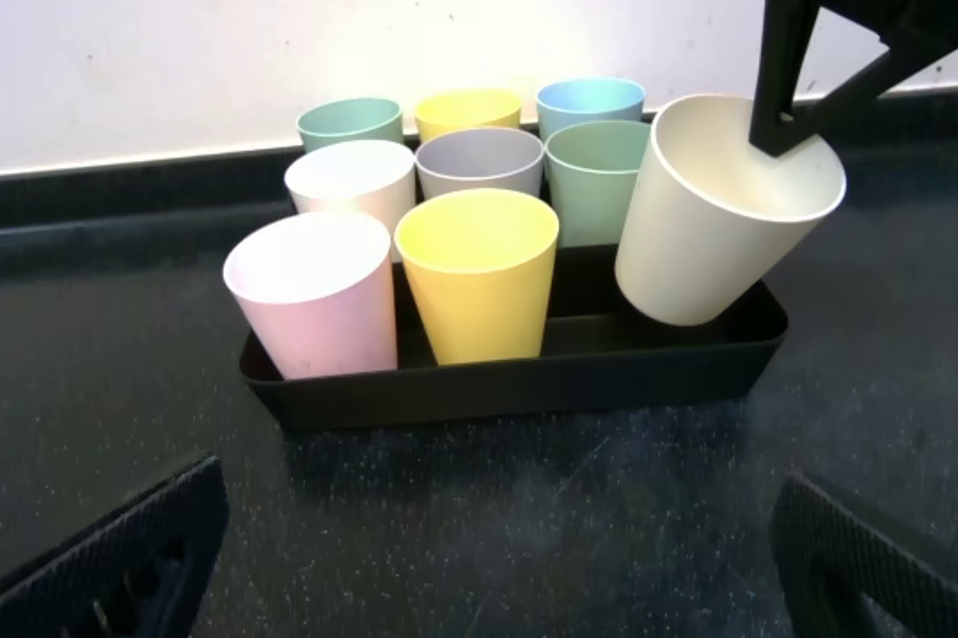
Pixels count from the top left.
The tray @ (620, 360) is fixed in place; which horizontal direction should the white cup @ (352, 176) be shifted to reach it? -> right
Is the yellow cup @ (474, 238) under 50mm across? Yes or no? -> No
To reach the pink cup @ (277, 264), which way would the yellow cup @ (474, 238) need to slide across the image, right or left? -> left
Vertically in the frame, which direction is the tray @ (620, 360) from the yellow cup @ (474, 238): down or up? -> down
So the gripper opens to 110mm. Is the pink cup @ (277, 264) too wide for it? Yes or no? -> No
